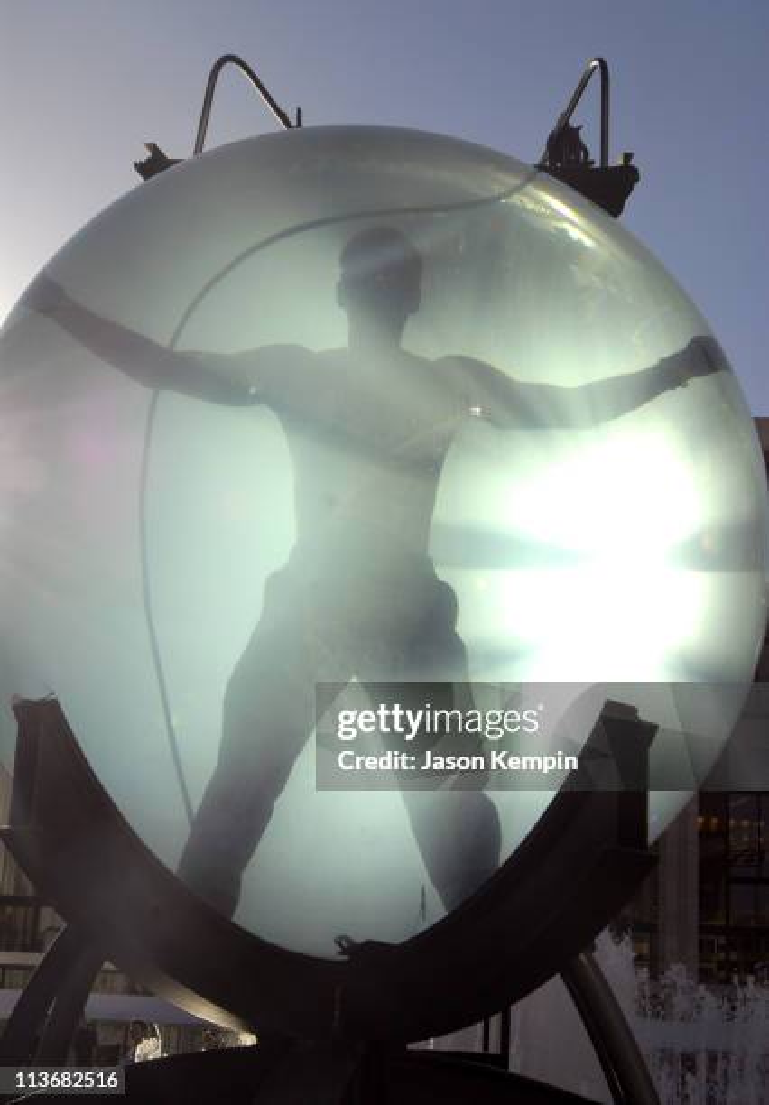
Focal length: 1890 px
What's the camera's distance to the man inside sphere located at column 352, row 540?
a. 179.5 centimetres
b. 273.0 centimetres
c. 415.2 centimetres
c
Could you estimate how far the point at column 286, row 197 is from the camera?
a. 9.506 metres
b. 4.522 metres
b
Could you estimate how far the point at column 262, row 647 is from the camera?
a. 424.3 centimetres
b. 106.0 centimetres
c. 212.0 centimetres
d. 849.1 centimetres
a
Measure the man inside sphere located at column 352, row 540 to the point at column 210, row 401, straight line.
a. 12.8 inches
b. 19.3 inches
b
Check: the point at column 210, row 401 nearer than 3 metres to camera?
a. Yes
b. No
b
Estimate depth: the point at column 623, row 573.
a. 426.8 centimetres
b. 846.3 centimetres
a
